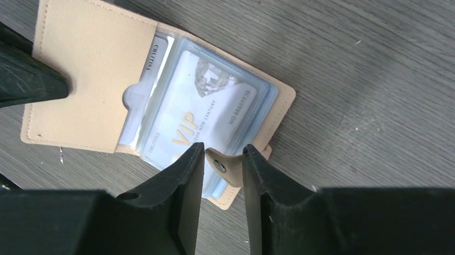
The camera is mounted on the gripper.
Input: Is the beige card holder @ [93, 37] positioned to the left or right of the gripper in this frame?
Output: Left
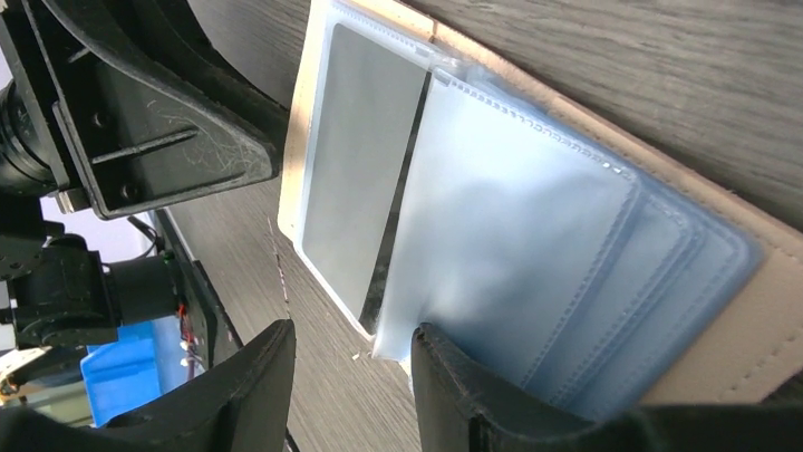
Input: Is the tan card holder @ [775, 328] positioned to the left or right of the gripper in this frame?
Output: Right
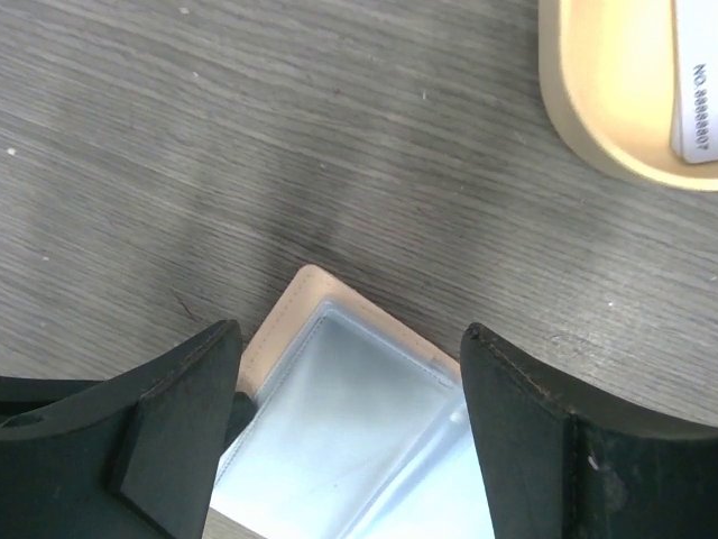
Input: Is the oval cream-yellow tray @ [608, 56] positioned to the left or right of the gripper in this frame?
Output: Right
